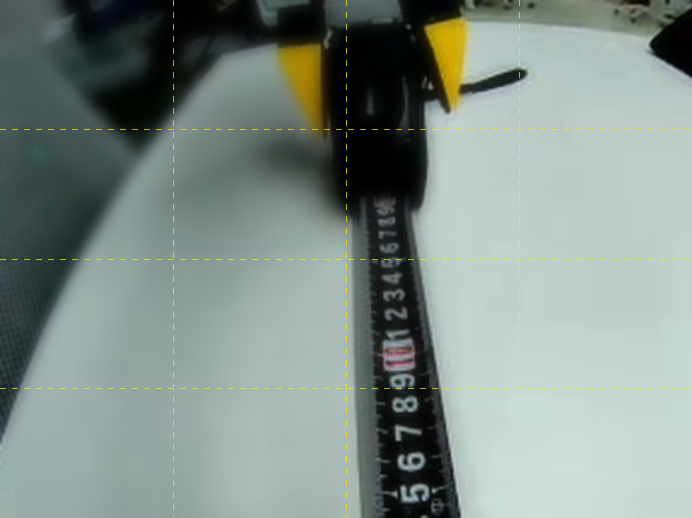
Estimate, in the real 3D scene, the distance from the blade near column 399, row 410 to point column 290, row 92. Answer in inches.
13.3 inches.
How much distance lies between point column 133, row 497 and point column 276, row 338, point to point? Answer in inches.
3.2 inches.
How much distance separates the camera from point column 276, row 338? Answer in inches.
7.9 inches.
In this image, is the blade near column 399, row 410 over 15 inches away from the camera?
No.
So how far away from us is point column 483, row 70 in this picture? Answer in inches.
15.9 inches.
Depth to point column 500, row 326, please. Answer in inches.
7.3 inches.
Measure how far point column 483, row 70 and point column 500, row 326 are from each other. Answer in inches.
11.5 inches.
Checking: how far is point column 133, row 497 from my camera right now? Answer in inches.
6.1 inches.
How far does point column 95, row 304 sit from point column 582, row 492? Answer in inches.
9.4 inches.
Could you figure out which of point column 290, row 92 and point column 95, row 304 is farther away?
Point column 290, row 92.
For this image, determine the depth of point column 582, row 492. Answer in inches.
5.0 inches.
